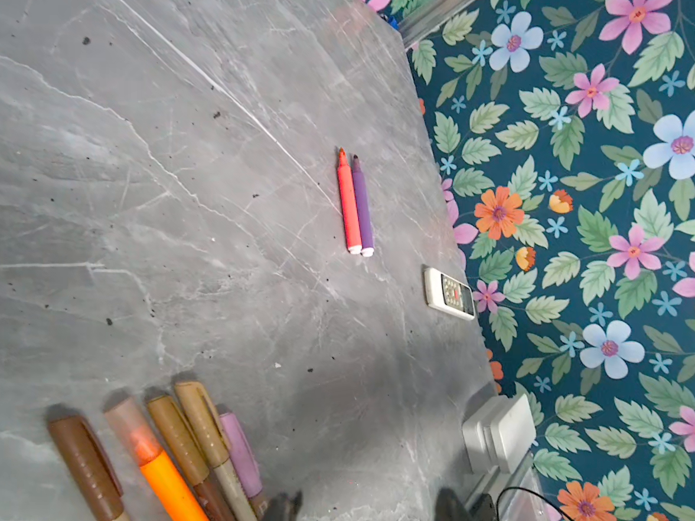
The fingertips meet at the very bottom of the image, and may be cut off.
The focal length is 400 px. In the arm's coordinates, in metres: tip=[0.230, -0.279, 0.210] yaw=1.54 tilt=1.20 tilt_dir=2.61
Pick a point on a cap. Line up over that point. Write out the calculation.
Cap: at (80, 449)
Where the gripper would land: (73, 511)
Error right in the image ≈ -0.008 m
Error up in the image ≈ 0.026 m
Image right, in the arm's axes = (cos(yaw), sin(yaw)) = (cos(1.54), sin(1.54)) = (0.031, 1.000)
Image up, in the arm's axes = (-sin(yaw), cos(yaw)) = (-1.000, 0.031)
Move = error right * image right + error up * image up = -0.008 * (0.031, 1.000) + 0.026 * (-1.000, 0.031) = (-0.026, -0.007) m
New position = tip + move = (0.230, -0.279) + (-0.026, -0.007) = (0.204, -0.286) m
Distance to move = sqrt((-0.026)^2 + (-0.007)^2) = 0.027 m
Lined up before moving (within 0.02 m)? 0.027 >= 0.02, so no
